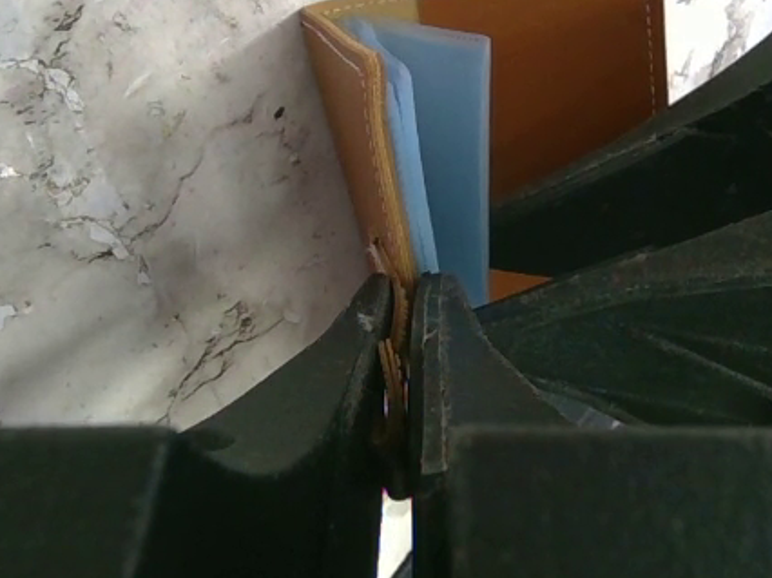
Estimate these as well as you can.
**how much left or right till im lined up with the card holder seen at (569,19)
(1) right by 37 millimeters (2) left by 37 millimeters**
1

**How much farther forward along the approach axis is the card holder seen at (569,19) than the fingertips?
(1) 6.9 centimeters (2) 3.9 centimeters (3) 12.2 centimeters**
1

